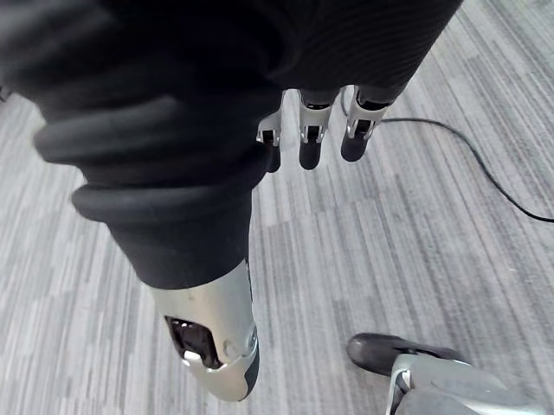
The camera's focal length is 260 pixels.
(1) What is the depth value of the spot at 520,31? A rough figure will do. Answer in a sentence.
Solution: The spot at 520,31 has a depth from the camera of 0.59 m.
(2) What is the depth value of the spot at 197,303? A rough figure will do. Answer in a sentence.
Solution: The spot at 197,303 has a depth from the camera of 0.08 m.
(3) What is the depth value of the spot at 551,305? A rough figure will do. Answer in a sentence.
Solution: The spot at 551,305 has a depth from the camera of 0.43 m.
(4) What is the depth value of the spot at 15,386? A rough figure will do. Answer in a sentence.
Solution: The spot at 15,386 has a depth from the camera of 1.09 m.
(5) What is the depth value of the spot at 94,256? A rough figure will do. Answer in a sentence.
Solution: The spot at 94,256 has a depth from the camera of 1.10 m.
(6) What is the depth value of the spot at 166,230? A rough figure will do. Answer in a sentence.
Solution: The spot at 166,230 has a depth from the camera of 0.06 m.
